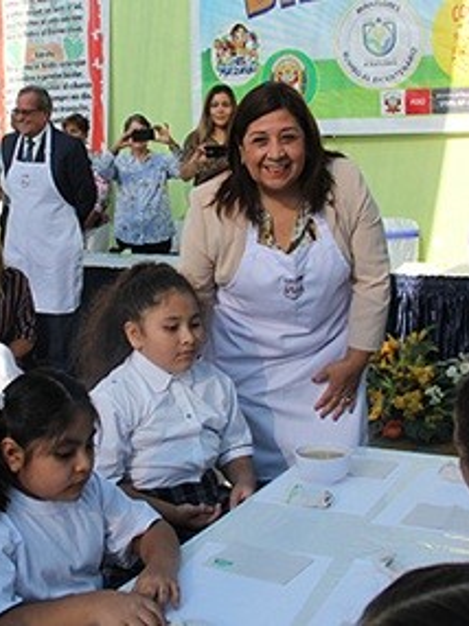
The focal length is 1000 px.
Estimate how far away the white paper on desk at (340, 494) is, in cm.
207.2
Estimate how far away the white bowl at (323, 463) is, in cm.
207.0
